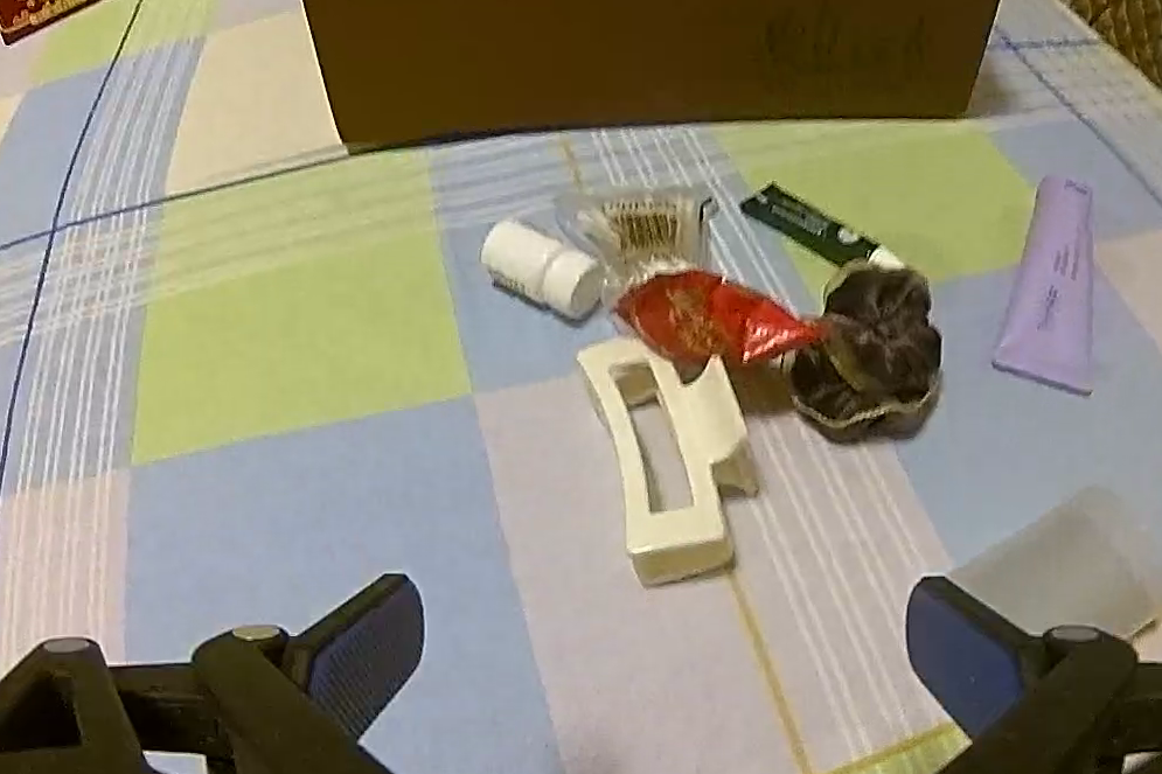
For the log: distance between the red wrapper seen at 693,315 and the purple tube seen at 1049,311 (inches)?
6.4 inches
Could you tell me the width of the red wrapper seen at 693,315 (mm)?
27 millimetres
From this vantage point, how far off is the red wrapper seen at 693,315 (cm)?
28.8 centimetres
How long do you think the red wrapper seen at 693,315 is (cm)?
7.0 centimetres
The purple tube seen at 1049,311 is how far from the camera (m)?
0.342 metres
